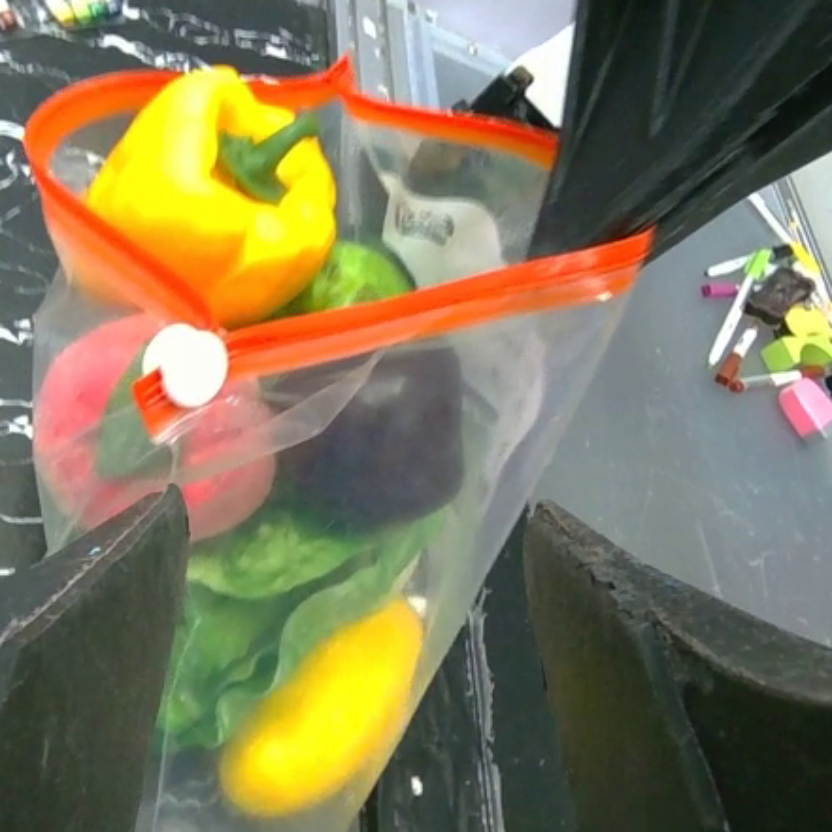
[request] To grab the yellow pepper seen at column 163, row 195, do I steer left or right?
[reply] left
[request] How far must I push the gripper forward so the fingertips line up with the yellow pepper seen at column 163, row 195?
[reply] about 8.9 centimetres
